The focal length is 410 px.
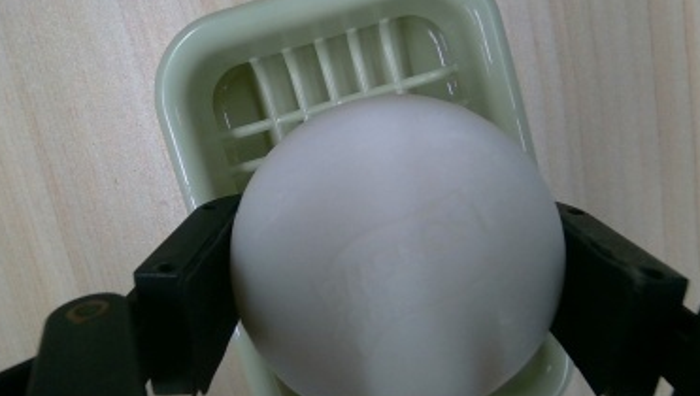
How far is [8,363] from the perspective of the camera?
140mm

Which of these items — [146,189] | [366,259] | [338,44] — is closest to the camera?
[366,259]

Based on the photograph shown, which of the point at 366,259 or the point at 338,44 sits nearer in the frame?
the point at 366,259

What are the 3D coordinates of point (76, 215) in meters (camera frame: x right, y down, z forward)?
(-0.090, 0.006, 0.133)

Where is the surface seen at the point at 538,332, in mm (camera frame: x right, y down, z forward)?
(33, 24, 73)

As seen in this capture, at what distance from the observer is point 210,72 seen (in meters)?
0.098

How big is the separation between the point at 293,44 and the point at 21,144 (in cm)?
9.7

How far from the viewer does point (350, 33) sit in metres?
0.109

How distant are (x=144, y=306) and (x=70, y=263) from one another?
94mm

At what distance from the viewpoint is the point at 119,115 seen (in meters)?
0.128

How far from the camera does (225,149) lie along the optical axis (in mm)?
108

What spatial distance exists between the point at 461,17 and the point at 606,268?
62mm

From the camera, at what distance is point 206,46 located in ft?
0.303

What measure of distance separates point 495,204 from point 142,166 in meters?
0.111

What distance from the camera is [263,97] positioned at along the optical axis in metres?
0.119

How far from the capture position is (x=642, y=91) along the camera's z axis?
0.423 feet

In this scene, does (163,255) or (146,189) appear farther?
(146,189)
